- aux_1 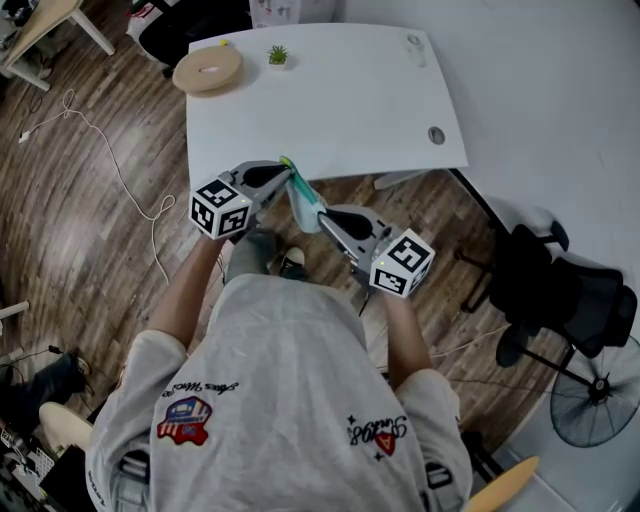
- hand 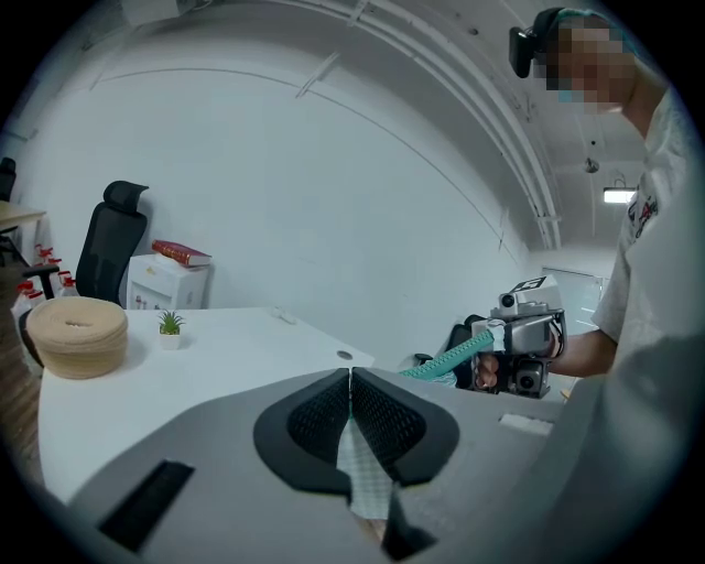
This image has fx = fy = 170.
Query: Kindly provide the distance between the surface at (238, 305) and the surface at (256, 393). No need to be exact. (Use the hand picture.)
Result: around 103 cm
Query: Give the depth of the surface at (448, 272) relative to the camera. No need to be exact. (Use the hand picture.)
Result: around 142 cm
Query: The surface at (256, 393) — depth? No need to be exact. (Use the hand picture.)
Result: around 6 cm
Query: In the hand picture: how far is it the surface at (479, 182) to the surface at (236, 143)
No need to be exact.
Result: around 229 cm
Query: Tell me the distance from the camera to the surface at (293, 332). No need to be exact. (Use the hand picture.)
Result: around 70 cm
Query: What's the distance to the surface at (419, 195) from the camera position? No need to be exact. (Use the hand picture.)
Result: around 118 cm
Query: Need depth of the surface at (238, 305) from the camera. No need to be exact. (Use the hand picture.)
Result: around 88 cm
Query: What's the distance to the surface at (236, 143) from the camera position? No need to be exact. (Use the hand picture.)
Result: around 71 cm
